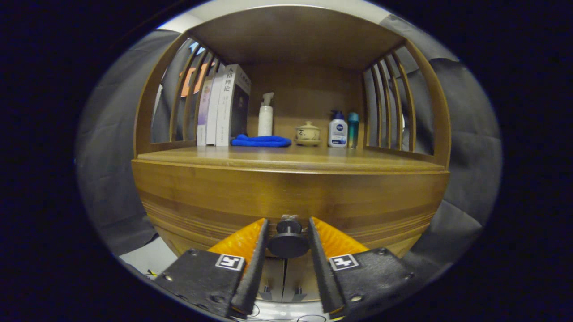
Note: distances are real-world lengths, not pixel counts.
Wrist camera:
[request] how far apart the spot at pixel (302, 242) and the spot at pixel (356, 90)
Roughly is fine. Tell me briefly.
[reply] About 59 cm, straight-line.
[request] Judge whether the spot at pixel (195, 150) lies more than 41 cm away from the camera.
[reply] No
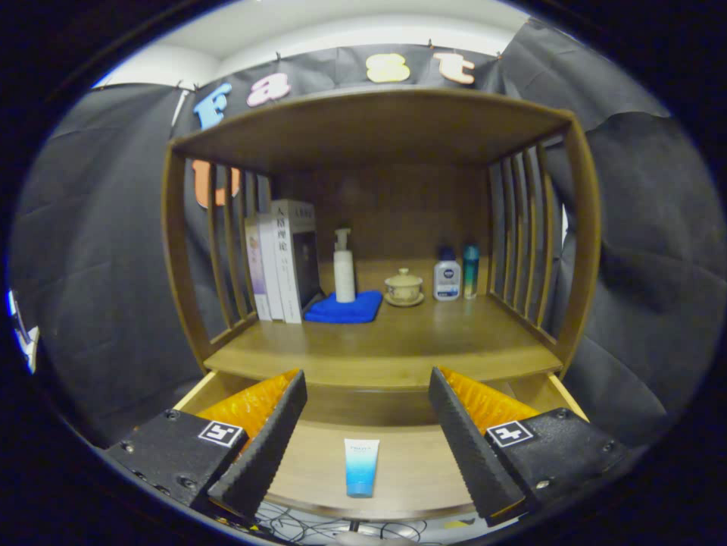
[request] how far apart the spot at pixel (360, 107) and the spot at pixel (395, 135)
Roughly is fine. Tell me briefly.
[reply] About 12 cm, straight-line.
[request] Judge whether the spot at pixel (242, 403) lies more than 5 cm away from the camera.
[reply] Yes
